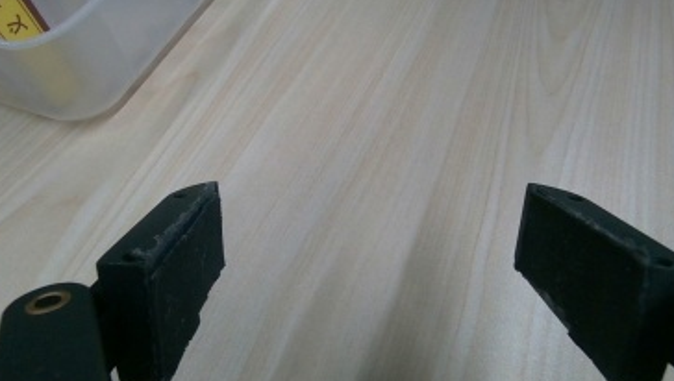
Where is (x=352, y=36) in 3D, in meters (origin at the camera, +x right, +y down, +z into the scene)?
(0.009, -0.084, 0.215)

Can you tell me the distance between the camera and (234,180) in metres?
0.168

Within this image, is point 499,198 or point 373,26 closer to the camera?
point 499,198

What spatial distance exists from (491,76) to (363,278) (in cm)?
12.3

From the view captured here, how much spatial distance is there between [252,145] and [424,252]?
3.41 inches

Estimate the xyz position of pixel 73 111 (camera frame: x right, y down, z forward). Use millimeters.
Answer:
(-115, -34, 171)

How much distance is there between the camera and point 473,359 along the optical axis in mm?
132

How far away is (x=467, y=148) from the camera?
176 mm

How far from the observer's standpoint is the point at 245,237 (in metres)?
0.154

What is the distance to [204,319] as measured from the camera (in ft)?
0.455

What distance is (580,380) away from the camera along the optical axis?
0.128 meters

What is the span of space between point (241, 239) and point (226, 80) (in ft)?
0.288

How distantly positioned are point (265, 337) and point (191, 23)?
17.5cm

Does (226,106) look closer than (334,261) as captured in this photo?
No

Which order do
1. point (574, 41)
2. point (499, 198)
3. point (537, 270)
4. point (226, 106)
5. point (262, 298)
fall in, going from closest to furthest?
point (537, 270)
point (262, 298)
point (499, 198)
point (226, 106)
point (574, 41)

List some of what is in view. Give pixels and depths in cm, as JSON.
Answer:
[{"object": "bin", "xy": [82, 54], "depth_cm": 15.3}]

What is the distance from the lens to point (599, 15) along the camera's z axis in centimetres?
22.4

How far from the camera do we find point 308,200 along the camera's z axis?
0.533 feet
